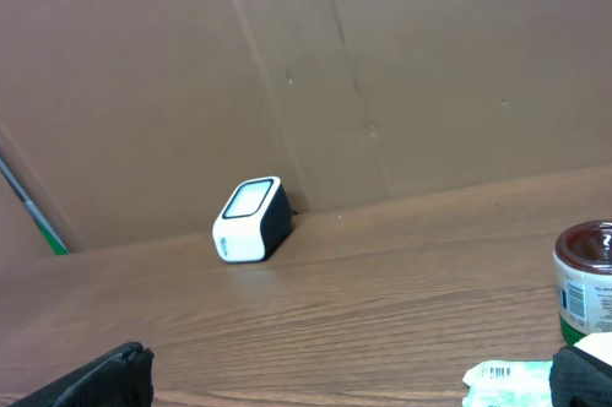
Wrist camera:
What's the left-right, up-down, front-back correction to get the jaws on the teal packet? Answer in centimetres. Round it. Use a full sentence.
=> The gripper-frame move from the fingertips to the teal packet is 9 centimetres to the right, 13 centimetres down and 10 centimetres forward.
